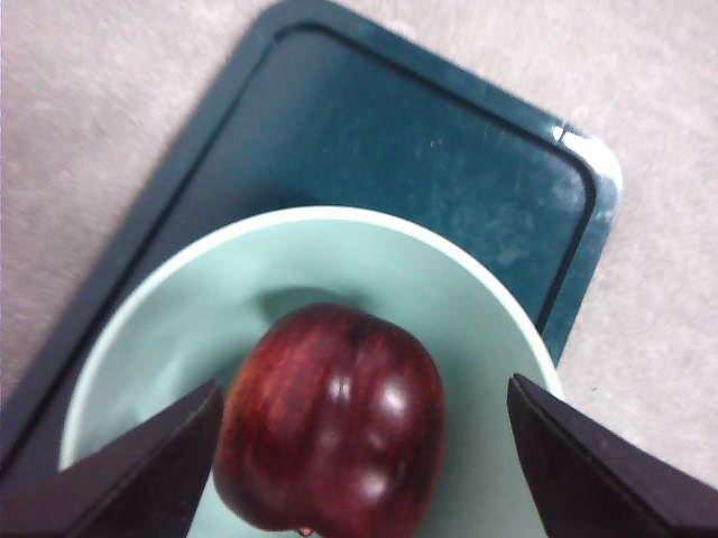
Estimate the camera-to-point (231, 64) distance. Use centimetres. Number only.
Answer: 20.4
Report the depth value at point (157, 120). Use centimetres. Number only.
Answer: 19.9
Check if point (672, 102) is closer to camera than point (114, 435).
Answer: no
